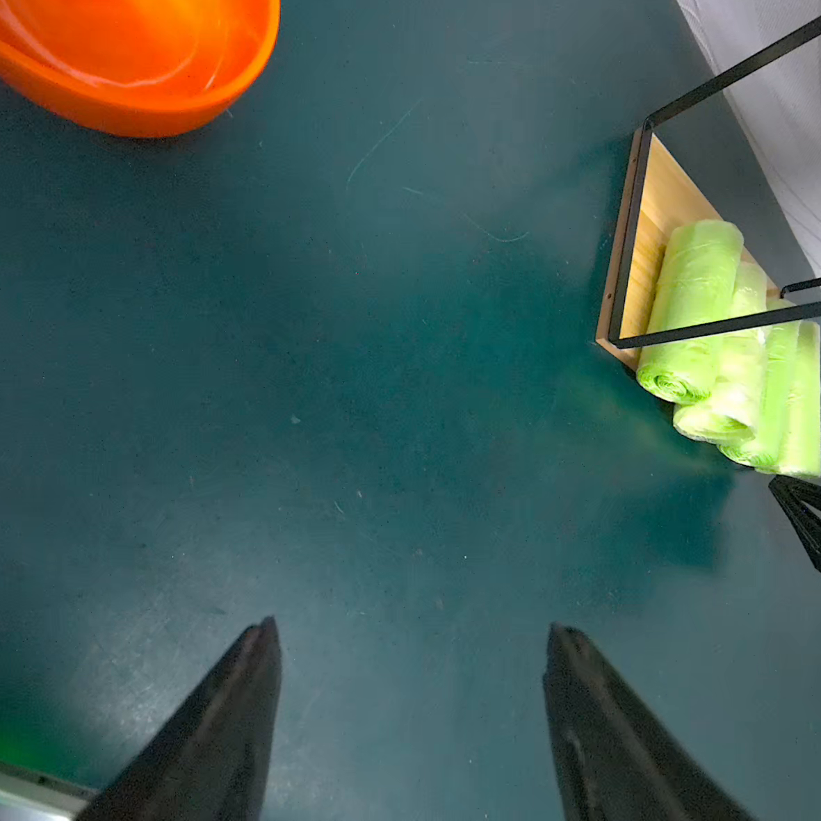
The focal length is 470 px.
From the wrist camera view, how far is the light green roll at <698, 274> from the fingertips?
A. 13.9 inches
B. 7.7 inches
A. 13.9 inches
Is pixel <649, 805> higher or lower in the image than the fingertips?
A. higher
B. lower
B. lower
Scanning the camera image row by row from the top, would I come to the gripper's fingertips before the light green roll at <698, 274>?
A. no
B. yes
A. no
